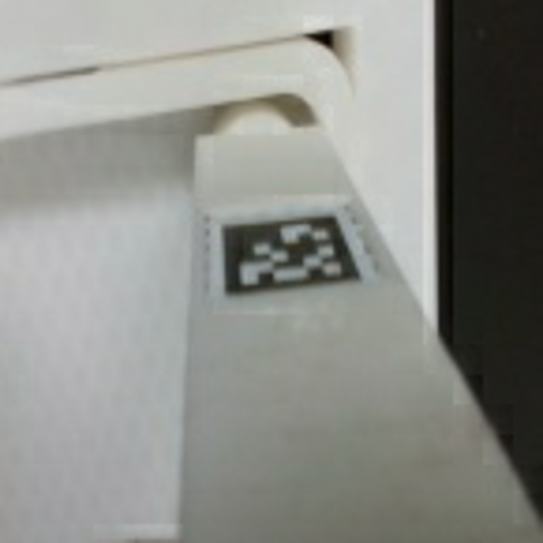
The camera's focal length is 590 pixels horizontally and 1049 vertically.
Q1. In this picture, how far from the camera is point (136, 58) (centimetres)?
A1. ~14.2cm

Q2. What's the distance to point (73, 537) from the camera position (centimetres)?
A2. ~18.5cm

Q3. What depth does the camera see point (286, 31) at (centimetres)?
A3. ~14.4cm

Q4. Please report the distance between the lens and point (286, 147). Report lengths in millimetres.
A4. ~139mm

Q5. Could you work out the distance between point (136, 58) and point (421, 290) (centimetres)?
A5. ~8.0cm

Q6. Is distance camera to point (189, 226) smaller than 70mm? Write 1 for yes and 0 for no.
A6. 0

